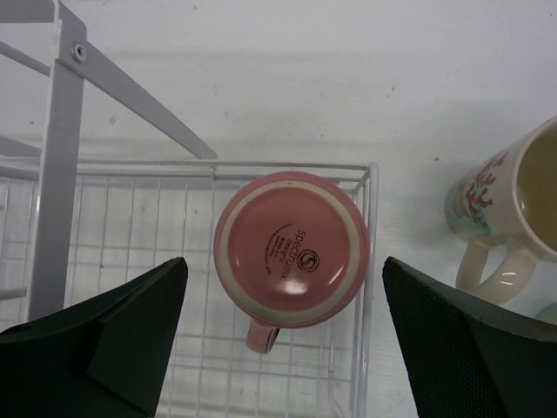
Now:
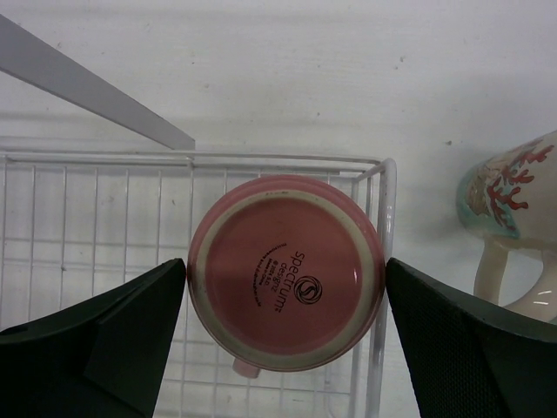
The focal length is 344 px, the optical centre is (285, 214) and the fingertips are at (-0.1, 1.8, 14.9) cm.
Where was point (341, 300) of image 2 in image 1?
[334, 269]
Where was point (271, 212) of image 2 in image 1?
[280, 199]
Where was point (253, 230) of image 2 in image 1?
[265, 212]
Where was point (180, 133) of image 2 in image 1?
[205, 147]
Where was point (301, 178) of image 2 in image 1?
[303, 174]
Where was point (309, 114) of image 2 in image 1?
[314, 135]
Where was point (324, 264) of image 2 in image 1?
[321, 240]
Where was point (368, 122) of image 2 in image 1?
[364, 140]
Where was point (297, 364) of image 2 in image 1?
[299, 320]
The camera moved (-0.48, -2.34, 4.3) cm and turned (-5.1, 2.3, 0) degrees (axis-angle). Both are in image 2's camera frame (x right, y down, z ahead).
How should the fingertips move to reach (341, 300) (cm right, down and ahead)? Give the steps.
Same point in image 1: (334, 269)
Lens distortion: small
With the camera's turn undone = (334, 269) rotated by (5.1, -2.3, 0) degrees = (320, 238)
Parallax in y = 238 − 300 = -62 px
Pixels from centre = 238 − 214 = 24 px
Depth = (focal length × move down − pixels from centre × move ahead) / parallax = (344 × (-2.34) − 24 × 4.3) / (-62) = (-804.96 − 103.2) / (-62) = -908.16 / (-62) = 14.6 cm
Right of the camera = (x − centre x) × depth / focal length = (341 − 285) × 14.6 / 344 = 2.4 cm
Down from the camera = (y − centre y) × depth / focal length = (300 − 214) × 14.6 / 344 = 3.6 cm
From the fingertips = (right, down, depth) − fingertips = (2.4, 3.6, 14.6) − (-0.1, 1.8, 14.9) = (2.5, 1.8, -0.3) cm
If I closed now, would that point be between the fingertips? maybe
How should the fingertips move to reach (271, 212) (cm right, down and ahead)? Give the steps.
Same point in image 1: (280, 199)
Lens distortion: small
With the camera's turn undone = (280, 199) rotated by (5.1, -2.3, 0) degrees = (266, 168)
Parallax in y = 168 − 212 = -44 px
Pixels from centre = 168 − 214 = -46 px
Depth = (focal length × move down − pixels from centre × move ahead) / parallax = (344 × (-2.34) − (-46) × 4.3) / (-44) = (-804.96 − (-197.8)) / (-44) = -607.16 / (-44) = 13.8 cm
Right of the camera = (x − centre x) × depth / focal length = (271 − 285) × 13.8 / 344 = -0.6 cm
Down from the camera = (y − centre y) × depth / focal length = (212 − 214) × 13.8 / 344 = -0.1 cm
From the fingertips = (right, down, depth) − fingertips = (-0.6, -0.1, 13.8) − (-0.1, 1.8, 14.9) = (-0.5, -1.9, -1.1) cm
If I closed now, would that point be between the fingertips? no
